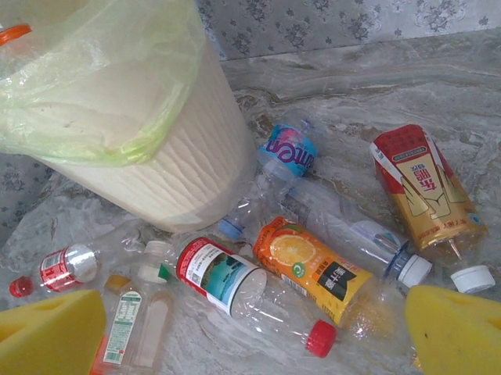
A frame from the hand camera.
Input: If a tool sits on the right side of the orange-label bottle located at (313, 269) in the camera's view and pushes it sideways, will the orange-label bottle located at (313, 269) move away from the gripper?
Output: no
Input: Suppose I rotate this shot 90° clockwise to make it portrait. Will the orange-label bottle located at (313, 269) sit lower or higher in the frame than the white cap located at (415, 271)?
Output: higher
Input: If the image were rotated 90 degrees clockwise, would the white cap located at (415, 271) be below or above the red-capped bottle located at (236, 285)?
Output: below
